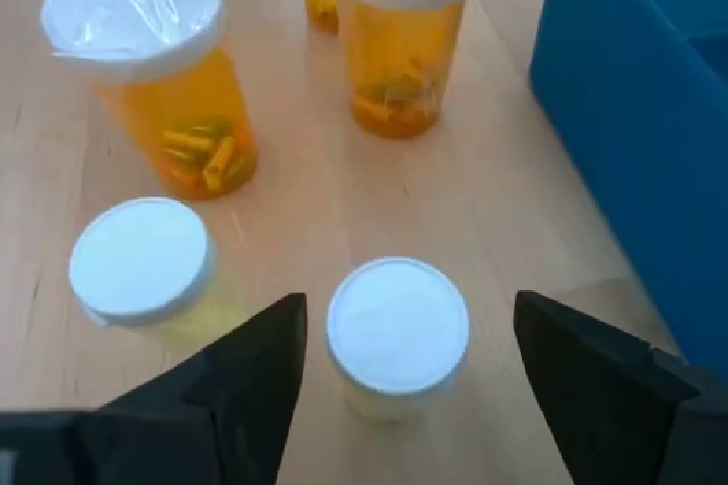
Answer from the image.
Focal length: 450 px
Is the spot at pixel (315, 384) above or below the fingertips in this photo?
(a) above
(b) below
b
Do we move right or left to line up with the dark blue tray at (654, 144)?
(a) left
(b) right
b
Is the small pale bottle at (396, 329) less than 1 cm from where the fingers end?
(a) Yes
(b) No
b
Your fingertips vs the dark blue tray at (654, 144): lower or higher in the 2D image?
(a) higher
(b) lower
b
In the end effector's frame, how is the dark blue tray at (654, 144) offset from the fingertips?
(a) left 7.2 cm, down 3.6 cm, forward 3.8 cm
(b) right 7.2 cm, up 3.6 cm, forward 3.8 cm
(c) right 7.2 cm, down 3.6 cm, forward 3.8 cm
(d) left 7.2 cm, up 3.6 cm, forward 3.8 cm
b
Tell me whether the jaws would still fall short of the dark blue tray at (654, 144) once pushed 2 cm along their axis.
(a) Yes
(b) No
a
